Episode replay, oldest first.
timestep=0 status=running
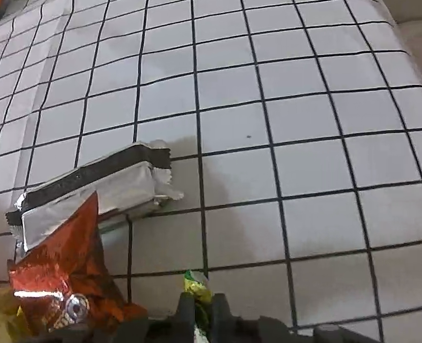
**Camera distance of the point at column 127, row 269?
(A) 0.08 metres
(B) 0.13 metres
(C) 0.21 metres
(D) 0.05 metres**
(C) 0.21 metres

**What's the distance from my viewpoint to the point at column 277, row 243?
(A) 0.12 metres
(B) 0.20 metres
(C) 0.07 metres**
(B) 0.20 metres

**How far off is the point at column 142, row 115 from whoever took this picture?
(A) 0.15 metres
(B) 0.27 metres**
(B) 0.27 metres

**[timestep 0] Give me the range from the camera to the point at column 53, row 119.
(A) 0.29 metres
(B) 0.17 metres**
(A) 0.29 metres

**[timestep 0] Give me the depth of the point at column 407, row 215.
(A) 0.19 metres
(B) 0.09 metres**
(A) 0.19 metres

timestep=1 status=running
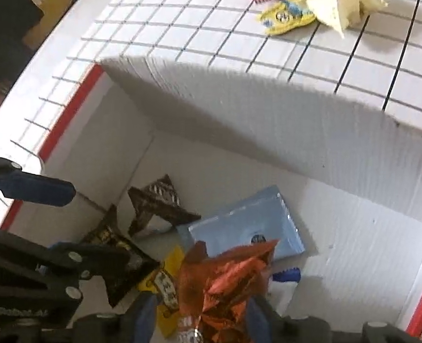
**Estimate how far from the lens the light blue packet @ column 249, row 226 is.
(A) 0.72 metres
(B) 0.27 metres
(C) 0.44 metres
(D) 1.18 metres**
(B) 0.27 metres

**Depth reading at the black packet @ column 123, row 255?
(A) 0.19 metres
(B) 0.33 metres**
(A) 0.19 metres

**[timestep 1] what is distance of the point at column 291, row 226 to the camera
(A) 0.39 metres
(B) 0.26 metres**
(B) 0.26 metres

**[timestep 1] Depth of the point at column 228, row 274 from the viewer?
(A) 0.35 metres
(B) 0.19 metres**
(B) 0.19 metres

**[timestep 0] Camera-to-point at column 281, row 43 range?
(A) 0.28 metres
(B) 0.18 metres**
(A) 0.28 metres

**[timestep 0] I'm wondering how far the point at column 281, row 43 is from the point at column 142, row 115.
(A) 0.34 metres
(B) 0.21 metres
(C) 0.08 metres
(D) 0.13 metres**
(D) 0.13 metres

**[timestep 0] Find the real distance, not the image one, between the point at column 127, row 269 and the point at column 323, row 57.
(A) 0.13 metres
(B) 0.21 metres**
(B) 0.21 metres

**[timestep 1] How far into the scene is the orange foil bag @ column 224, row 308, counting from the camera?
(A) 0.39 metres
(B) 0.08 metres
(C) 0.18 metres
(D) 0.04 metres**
(C) 0.18 metres

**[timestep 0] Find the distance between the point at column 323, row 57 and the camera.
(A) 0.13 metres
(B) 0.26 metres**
(B) 0.26 metres

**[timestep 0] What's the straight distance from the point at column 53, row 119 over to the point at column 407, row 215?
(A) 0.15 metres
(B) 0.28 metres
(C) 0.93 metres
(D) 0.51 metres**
(B) 0.28 metres

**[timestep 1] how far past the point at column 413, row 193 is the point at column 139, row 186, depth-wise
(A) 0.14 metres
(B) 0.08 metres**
(A) 0.14 metres

